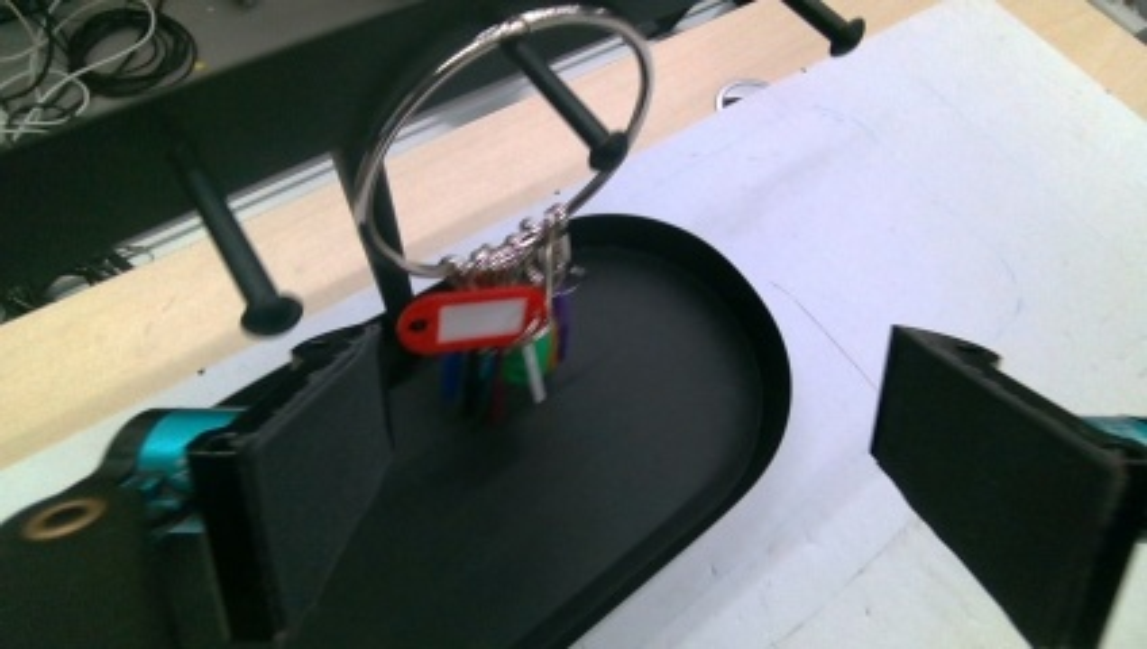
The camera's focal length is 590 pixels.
| est. length of the red tag (metres) | 0.047 |
| viewer distance to the red tag (metres) | 0.180 |
